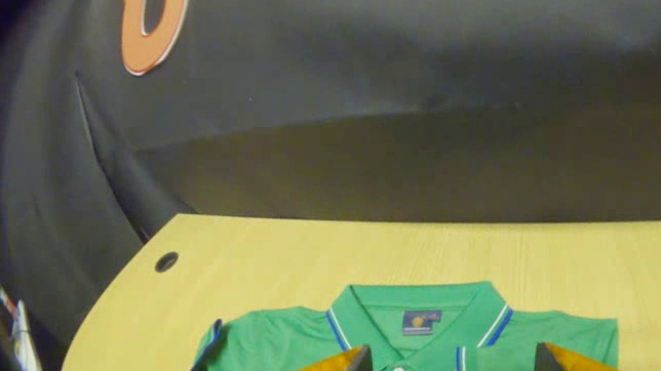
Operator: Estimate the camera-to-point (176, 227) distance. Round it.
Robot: That's 26 inches.
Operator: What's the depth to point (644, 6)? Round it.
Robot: The camera is 5 inches from point (644, 6).
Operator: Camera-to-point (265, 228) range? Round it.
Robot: 21 inches or so.
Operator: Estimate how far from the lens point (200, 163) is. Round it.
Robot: 20 inches or so.
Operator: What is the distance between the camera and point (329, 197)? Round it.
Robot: I'd estimate 18 inches.
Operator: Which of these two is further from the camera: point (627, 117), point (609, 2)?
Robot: Point (627, 117) lies farther out.
